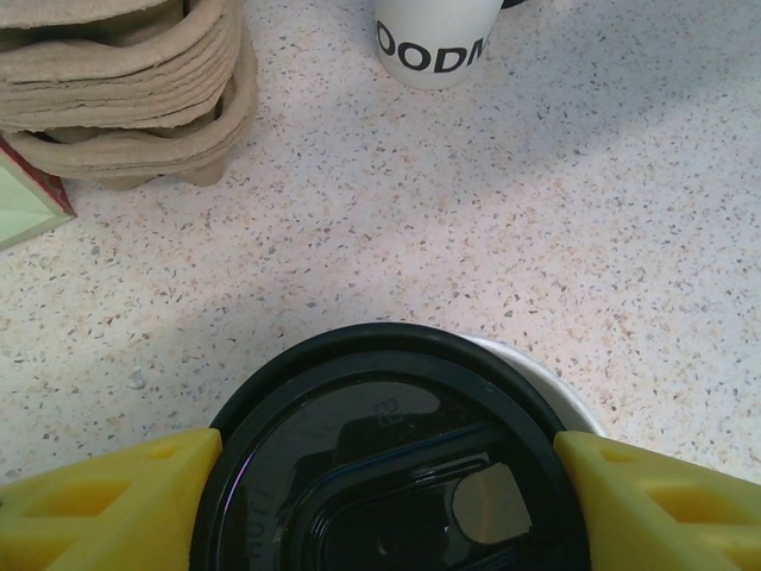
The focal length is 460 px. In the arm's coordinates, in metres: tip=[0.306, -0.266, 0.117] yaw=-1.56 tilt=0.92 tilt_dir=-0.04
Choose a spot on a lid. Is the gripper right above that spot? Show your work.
Lid: at (389, 446)
Spot straight below the gripper: (386, 454)
Offset right in the image: about 0.000 m
Offset up in the image: about 0.001 m
Image right, in the arm's axes = (cos(yaw), sin(yaw)) = (cos(-1.56), sin(-1.56)) = (0.011, -1.000)
Image up, in the arm's axes = (-sin(yaw), cos(yaw)) = (1.000, 0.011)
Move = offset right * image right + offset up * image up = 0.000 * (0.011, -1.000) + 0.001 * (1.000, 0.011) = (0.001, 0.000) m
Target = tip + move = (0.306, -0.266) + (0.001, 0.000) = (0.307, -0.266) m
Distance to move = sqrt(0.001^2 + 0.000^2) = 0.001 m
Lined up (within 0.02 m)? 0.001 < 0.02, so yes
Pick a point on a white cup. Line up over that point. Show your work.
White cup: at (432, 41)
Spot straight below the gripper: (386, 454)
Offset right in the image: about 0.026 m
Offset up in the image: about 0.211 m
Image right, in the arm's axes = (cos(yaw), sin(yaw)) = (cos(-1.56), sin(-1.56)) = (0.011, -1.000)
Image up, in the arm's axes = (-sin(yaw), cos(yaw)) = (1.000, 0.011)
Move = offset right * image right + offset up * image up = 0.026 * (0.011, -1.000) + 0.211 * (1.000, 0.011) = (0.211, -0.024) m
Target = tip + move = (0.306, -0.266) + (0.211, -0.024) = (0.517, -0.290) m
Distance to move = sqrt(0.211^2 + (-0.024)^2) = 0.212 m
Lined up already (within 0.02 m)? 0.212 >= 0.02, so no
